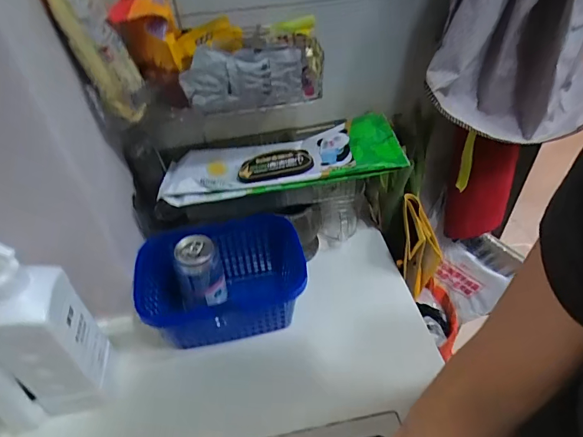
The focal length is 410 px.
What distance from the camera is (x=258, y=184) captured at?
1.875 ft

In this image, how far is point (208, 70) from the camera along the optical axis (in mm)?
451

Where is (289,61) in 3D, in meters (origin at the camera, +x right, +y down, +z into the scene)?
(-0.003, -0.181, 0.469)

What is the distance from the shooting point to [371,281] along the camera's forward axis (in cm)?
68.8

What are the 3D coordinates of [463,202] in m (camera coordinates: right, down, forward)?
(0.326, -0.030, 0.771)

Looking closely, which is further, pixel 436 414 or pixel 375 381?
pixel 375 381

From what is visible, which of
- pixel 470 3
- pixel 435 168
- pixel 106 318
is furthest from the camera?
pixel 435 168

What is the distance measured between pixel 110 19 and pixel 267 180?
265 mm

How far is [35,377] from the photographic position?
465mm

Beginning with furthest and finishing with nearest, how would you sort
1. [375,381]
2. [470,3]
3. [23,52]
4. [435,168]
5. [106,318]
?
[435,168] > [375,381] > [106,318] > [470,3] > [23,52]

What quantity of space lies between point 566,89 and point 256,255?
21.48 inches

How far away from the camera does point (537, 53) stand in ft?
1.965

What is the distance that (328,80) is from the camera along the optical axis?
0.827 m

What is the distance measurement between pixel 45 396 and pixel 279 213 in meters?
0.387

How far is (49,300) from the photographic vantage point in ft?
1.364

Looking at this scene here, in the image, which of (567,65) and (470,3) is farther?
(567,65)

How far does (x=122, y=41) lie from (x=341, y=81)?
52.6 centimetres

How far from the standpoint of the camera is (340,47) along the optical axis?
2.286 ft

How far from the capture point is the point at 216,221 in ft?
1.996

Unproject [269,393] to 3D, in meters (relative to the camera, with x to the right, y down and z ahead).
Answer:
(-0.033, 0.255, 0.590)

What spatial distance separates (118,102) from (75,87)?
4.7 centimetres

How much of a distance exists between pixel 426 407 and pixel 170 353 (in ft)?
1.252

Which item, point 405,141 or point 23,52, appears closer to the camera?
point 23,52
